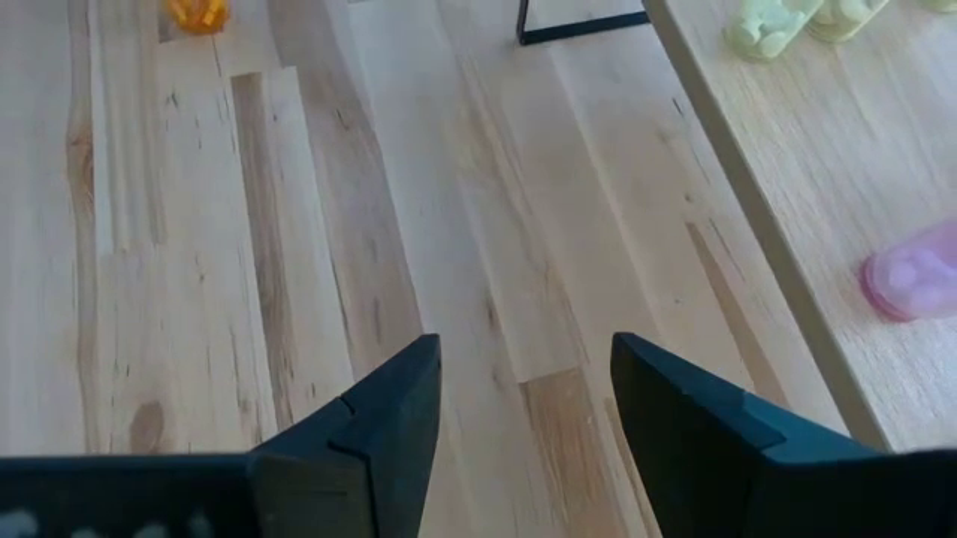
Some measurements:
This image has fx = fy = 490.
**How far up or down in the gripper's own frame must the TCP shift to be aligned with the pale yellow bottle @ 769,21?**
0.079 m up.

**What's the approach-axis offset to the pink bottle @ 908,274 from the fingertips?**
About 0.033 m.

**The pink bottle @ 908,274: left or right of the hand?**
Right.

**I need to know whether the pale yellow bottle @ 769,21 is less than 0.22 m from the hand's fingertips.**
Yes.

